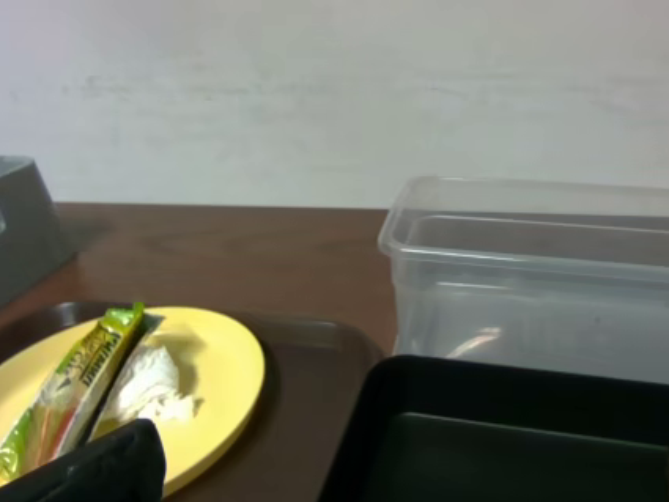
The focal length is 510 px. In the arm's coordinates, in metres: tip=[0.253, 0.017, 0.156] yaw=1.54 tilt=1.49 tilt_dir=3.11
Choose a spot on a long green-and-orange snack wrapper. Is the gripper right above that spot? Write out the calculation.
Long green-and-orange snack wrapper: pixel (54, 425)
Where the gripper would land: below the picture
Error right in the picture ≈ -0.203 m
Error up in the picture ≈ 0.140 m
Picture right, in the arm's axes = (cos(yaw), sin(yaw)) = (cos(1.54), sin(1.54)) = (0.031, 1.000)
Picture up, in the arm's axes = (-sin(yaw), cos(yaw)) = (-1.000, 0.031)
Move = error right × picture right + error up × picture up = -0.203 × (0.031, 1.000) + 0.140 × (-1.000, 0.031) = (-0.146, -0.199) m
Target = tip + move = (0.253, 0.017) + (-0.146, -0.199) = (0.107, -0.182) m
Distance to move = √((-0.146)² + (-0.199)²) = 0.247 m
Lined up (within 0.02 m)? 0.247 ≥ 0.02, so no
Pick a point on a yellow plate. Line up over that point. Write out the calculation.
Yellow plate: pixel (214, 348)
Where the gripper would land: below the picture
Error right in the picture ≈ -0.149 m
Error up in the picture ≈ 0.235 m
Picture right, in the arm's axes = (cos(yaw), sin(yaw)) = (cos(1.54), sin(1.54)) = (0.031, 1.000)
Picture up, in the arm's axes = (-sin(yaw), cos(yaw)) = (-1.000, 0.031)
Move = error right × picture right + error up × picture up = -0.149 × (0.031, 1.000) + 0.235 × (-1.000, 0.031) = (-0.240, -0.142) m
Target = tip + move = (0.253, 0.017) + (-0.240, -0.142) = (0.013, -0.125) m
Distance to move = √((-0.240)² + (-0.142)²) = 0.279 m
Lined up before moving (within 0.02 m)? 0.279 ≥ 0.02, so no
